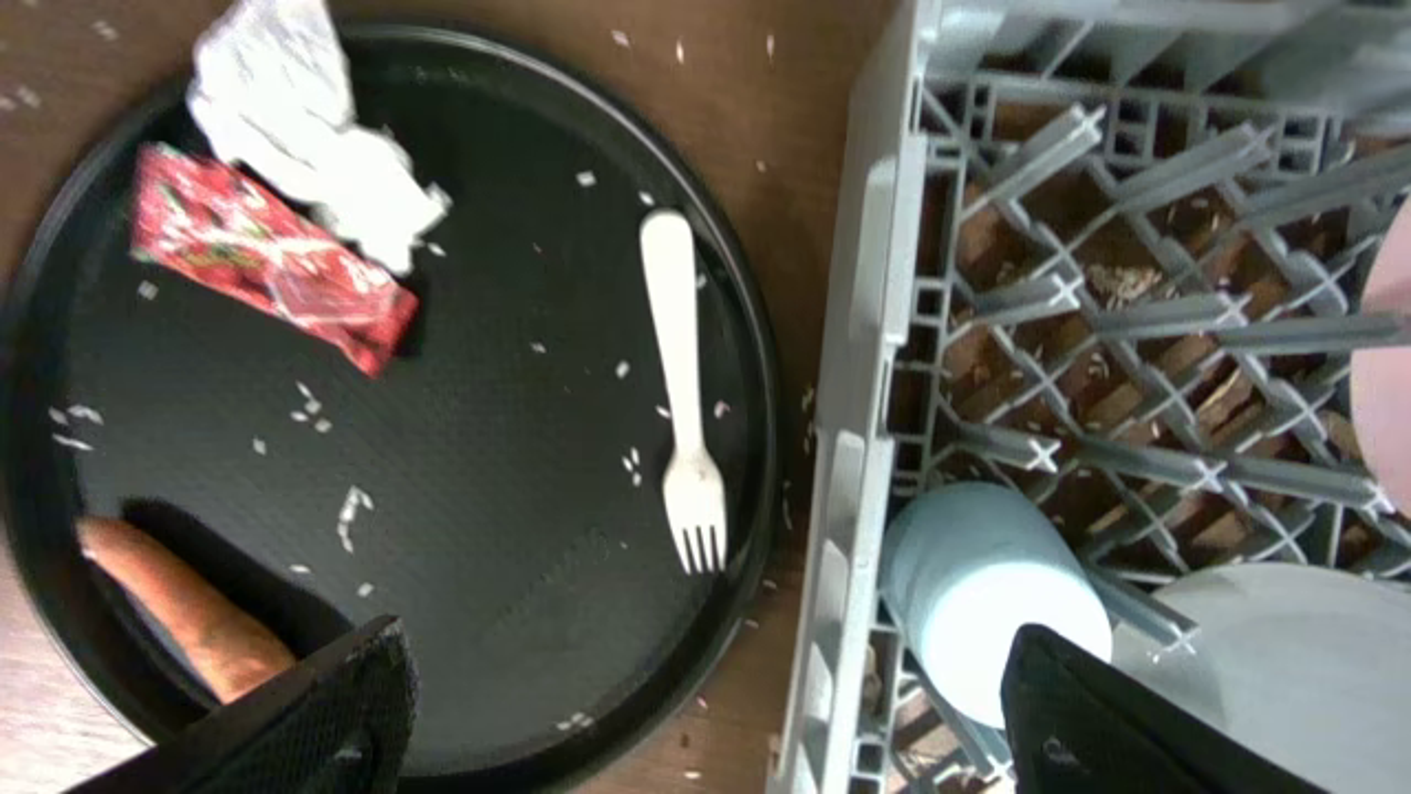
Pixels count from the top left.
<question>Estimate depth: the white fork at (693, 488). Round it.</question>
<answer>about 31 centimeters</answer>
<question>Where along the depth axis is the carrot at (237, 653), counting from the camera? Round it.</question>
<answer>about 31 centimeters</answer>
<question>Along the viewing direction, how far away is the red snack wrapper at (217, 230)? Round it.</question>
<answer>about 32 centimeters</answer>
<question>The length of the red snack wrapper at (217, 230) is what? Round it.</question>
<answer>about 14 centimeters</answer>
